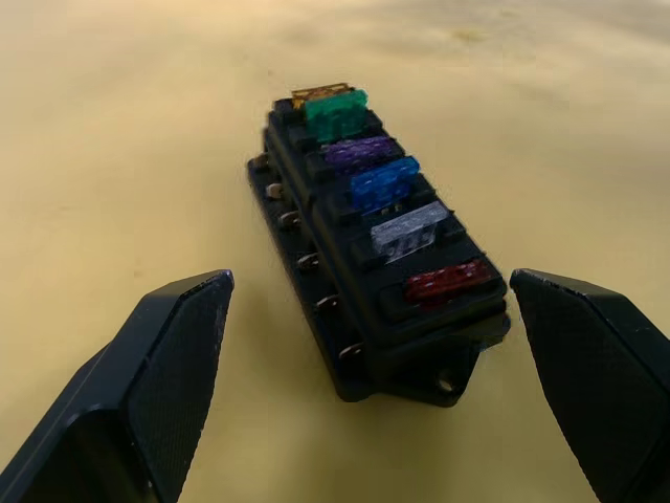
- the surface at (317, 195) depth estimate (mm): 120
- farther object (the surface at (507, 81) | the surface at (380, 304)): surface at (507, 81)
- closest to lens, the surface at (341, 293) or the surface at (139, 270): surface at (341, 293)
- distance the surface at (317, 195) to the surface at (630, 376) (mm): 83
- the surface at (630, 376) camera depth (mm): 63
